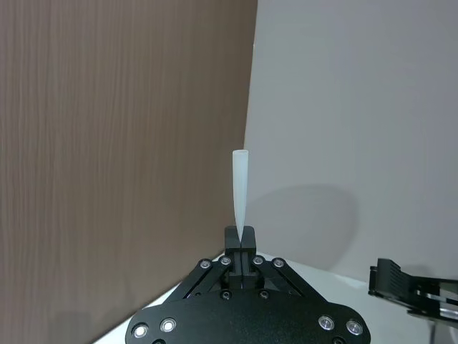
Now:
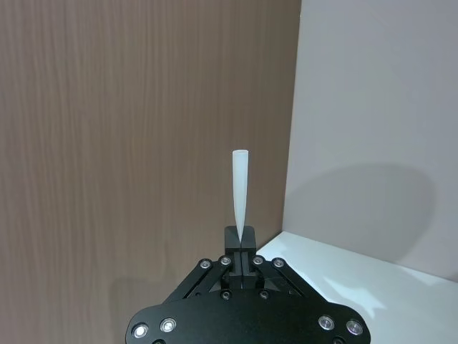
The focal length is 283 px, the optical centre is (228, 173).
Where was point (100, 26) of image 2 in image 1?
[80, 63]
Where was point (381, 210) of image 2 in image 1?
[317, 224]
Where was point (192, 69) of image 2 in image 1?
[156, 99]
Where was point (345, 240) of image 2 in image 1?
[288, 251]
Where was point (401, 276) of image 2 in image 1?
[333, 282]
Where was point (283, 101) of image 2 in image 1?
[236, 127]
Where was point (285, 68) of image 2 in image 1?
[238, 99]
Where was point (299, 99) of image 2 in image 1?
[250, 126]
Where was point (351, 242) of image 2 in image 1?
[292, 253]
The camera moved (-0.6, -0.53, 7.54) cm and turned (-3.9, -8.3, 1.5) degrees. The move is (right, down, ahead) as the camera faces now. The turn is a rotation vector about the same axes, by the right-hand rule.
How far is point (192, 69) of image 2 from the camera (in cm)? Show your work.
In image 1: (156, 99)
Lens distortion: small
With the camera's turn undone = (156, 99) rotated by (3.9, 8.3, -1.5) degrees = (195, 82)
Disparity in y = 82 − 69 = 13 px
Pixels from centre = 82 − 173 = -91 px
Depth = (focal length × move down − pixels from centre × move ahead) ÷ disparity = (283 × (-0.53) − (-91) × 7.54) ÷ 13 = (-149.99 − (-686.14)) ÷ 13 = 536.15 ÷ 13 = 41.2 cm
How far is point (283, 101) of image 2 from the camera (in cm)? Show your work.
In image 1: (236, 127)
Lens distortion: small
With the camera's turn undone = (236, 127) rotated by (3.9, 8.3, -1.5) degrees = (276, 105)
Disparity in x = 276 − 283 = -7 px, too small to triangulate
Depth by eye ≈ 68.7 cm
